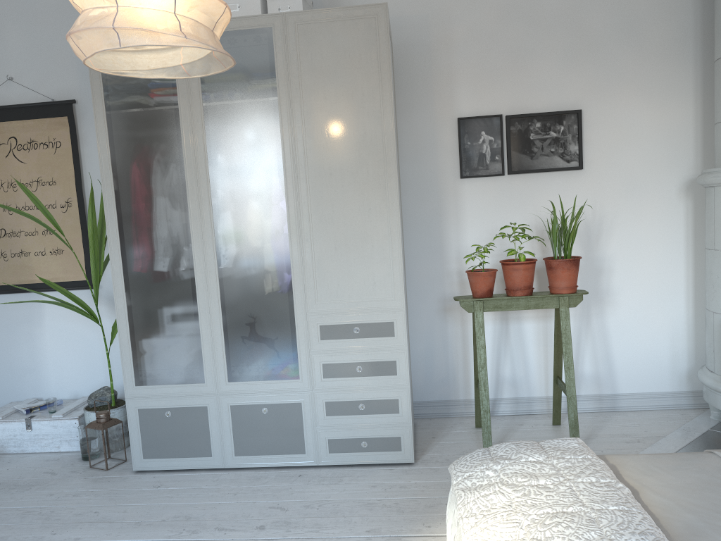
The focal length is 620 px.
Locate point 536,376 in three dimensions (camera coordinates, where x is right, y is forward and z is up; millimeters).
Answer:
(1042, 3704, -561)

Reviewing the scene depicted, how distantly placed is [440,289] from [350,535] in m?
1.65

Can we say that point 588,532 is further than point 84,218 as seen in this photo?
No

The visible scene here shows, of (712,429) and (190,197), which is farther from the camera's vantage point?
(712,429)

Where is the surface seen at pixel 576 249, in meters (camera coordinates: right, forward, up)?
(1.24, 3.60, 0.19)

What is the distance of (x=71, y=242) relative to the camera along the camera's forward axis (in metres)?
3.82

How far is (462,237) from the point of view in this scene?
364 cm

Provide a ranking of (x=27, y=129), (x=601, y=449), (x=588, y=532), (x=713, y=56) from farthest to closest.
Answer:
1. (x=27, y=129)
2. (x=713, y=56)
3. (x=601, y=449)
4. (x=588, y=532)

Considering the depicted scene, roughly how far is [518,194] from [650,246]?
80 cm

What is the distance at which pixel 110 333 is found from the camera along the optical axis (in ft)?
12.8

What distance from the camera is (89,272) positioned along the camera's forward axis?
12.6 feet

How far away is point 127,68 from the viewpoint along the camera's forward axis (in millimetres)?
1435

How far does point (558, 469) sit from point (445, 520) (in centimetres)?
110

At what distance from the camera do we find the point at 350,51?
113 inches

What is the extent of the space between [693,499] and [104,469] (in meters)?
2.82

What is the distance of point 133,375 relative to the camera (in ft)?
10.3

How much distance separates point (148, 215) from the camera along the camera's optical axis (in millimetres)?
5791

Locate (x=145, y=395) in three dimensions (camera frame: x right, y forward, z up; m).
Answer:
(-1.08, 3.13, -0.57)

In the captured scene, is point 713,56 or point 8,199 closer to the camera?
point 713,56

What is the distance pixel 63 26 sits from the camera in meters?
3.69

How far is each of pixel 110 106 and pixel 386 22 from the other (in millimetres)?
4208

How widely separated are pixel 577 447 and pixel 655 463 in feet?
0.69

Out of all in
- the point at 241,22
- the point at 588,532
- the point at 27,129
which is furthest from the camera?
the point at 27,129
